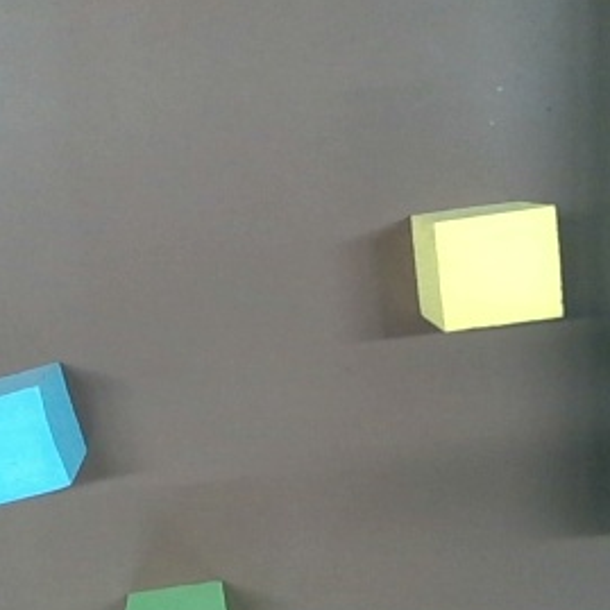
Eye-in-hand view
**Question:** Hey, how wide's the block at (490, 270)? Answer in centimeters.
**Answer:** 7.5 centimeters.

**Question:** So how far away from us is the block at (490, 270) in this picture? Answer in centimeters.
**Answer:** 45.9 centimeters.

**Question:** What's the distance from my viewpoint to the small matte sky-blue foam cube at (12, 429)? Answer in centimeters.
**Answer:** 47.8 centimeters.

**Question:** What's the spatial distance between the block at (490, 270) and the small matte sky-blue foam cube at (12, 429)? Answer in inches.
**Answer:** 10.6 inches.

